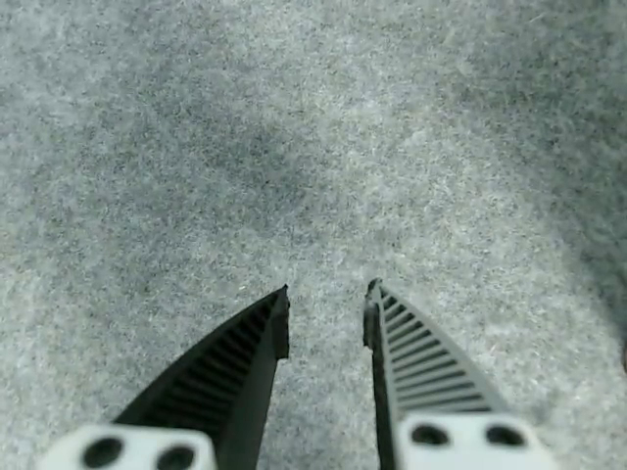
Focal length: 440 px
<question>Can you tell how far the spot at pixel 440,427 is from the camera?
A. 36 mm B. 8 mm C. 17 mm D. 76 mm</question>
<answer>D</answer>
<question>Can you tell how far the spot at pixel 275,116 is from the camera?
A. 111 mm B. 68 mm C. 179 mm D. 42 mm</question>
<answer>C</answer>
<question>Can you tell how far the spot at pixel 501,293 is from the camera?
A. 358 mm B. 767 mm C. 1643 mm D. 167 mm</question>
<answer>D</answer>
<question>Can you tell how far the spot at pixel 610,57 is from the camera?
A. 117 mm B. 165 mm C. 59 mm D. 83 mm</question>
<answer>B</answer>
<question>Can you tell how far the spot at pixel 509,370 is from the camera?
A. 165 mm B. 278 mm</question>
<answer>A</answer>
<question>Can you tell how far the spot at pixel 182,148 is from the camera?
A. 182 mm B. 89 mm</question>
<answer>A</answer>
